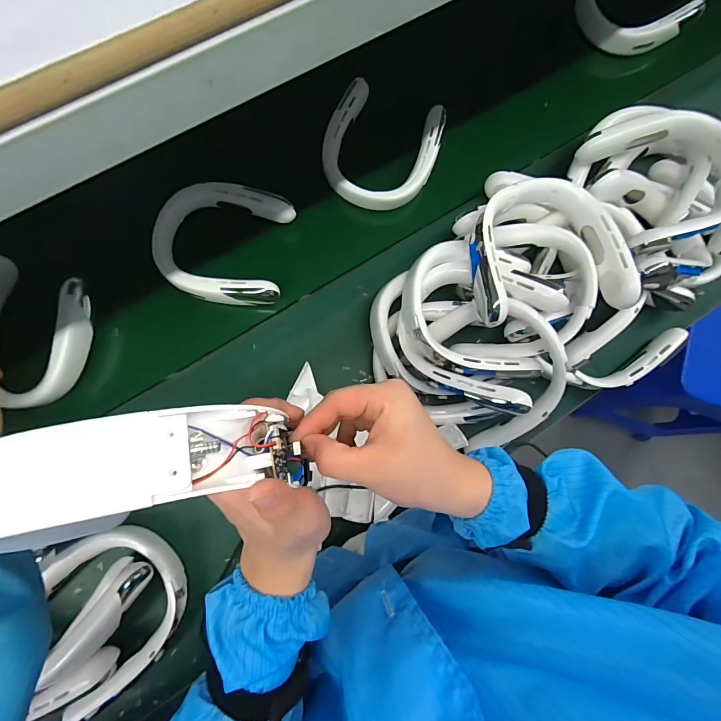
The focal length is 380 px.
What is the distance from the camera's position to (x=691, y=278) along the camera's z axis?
59.9 centimetres

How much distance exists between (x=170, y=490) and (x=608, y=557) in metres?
0.294

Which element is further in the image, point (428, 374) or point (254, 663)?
point (428, 374)

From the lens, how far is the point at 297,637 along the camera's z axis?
0.243m

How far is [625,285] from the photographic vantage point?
51.2cm

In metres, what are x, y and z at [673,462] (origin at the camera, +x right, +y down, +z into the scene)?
(1.213, 0.394, 1.487)

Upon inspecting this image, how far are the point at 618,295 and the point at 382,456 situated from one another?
1.532 ft

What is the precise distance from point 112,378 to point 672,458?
1.860 m

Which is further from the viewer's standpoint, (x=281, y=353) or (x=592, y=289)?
(x=281, y=353)

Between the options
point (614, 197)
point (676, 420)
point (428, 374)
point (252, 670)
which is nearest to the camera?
point (252, 670)

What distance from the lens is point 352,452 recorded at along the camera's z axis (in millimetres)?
233

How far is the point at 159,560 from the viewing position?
523 millimetres

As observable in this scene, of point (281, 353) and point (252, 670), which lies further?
point (281, 353)

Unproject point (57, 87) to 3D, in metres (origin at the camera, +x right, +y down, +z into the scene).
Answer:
(-0.137, -0.123, 0.173)

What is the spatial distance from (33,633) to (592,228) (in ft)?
2.501

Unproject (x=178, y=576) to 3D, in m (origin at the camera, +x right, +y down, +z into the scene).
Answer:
(-0.251, 0.298, 0.530)

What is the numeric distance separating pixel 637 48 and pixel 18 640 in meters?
1.230

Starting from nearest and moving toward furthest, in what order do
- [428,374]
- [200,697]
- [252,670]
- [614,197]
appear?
[252,670] < [200,697] < [428,374] < [614,197]

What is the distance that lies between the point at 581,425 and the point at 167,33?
1.761m

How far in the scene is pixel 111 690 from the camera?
493mm

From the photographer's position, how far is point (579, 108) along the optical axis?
0.810 metres

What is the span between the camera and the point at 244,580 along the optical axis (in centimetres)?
26.1

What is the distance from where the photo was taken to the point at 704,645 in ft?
0.616
